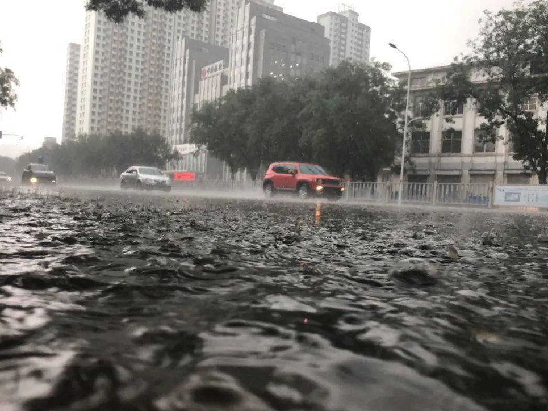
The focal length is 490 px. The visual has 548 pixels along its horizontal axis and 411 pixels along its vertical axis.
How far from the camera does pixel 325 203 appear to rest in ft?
64.2

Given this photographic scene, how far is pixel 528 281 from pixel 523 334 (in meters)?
1.10

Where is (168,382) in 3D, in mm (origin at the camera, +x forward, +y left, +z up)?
(1014, 217, -366)

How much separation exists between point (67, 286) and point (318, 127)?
33052 millimetres

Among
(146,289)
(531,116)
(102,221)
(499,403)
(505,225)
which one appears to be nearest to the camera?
(499,403)

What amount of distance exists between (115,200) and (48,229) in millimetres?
8782

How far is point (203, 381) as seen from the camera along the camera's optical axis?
3.35ft

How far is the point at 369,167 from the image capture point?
37.4 meters

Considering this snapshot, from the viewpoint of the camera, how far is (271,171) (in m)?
26.4

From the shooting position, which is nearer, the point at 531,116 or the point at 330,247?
the point at 330,247

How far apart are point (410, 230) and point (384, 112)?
3208 centimetres

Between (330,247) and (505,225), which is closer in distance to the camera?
(330,247)

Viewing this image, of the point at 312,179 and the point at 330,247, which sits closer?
the point at 330,247

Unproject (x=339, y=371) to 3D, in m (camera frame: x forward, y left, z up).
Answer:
(1.13, -0.15, -0.38)

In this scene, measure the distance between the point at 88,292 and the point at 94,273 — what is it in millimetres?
393

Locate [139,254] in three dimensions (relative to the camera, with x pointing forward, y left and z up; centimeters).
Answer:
(300, 82, -30)

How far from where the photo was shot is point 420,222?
26.1 feet

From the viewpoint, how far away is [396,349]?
4.33ft

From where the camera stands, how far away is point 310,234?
16.1 ft

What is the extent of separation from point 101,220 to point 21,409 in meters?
5.00

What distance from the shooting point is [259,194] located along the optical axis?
34.9 meters

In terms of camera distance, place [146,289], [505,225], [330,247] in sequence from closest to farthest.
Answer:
[146,289], [330,247], [505,225]

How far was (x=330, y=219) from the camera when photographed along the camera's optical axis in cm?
788
